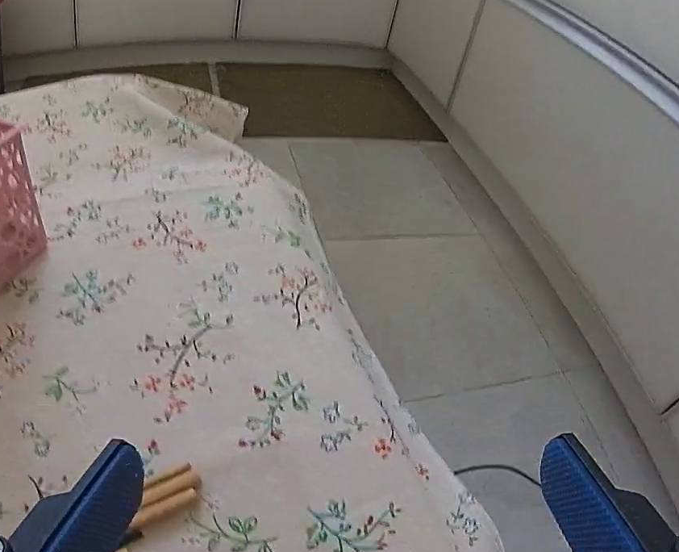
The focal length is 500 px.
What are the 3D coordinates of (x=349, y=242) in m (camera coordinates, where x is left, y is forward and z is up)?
(-0.016, 0.792, 0.053)

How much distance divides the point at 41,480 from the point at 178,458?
7.8cm

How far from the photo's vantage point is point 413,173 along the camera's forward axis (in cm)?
97.3

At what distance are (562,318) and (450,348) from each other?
0.761 feet

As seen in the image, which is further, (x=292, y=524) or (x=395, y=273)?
(x=395, y=273)

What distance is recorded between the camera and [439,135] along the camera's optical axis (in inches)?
43.98

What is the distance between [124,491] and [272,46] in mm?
1293

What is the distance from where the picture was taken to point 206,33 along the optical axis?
111.6 centimetres

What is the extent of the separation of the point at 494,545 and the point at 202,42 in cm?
124.9

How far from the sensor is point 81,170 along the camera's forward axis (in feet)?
1.29

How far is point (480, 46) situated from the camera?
34.09 inches

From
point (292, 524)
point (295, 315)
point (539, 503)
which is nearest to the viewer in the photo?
point (292, 524)

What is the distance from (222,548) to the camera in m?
0.21

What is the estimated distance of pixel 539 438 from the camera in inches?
23.13

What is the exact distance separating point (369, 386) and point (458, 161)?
0.85 metres

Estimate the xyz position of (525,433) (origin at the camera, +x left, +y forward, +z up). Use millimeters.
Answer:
(-241, 590, -202)

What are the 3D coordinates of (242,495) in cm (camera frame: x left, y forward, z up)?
(4.9, 22.9, -10.9)

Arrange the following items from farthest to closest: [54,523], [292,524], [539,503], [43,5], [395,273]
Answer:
[43,5], [395,273], [539,503], [292,524], [54,523]

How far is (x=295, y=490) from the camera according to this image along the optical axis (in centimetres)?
23.6

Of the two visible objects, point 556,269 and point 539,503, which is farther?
point 556,269

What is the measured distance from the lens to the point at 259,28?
3.753 feet

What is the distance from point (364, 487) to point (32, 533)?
0.655 ft

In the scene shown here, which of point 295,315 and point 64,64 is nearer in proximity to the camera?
point 295,315
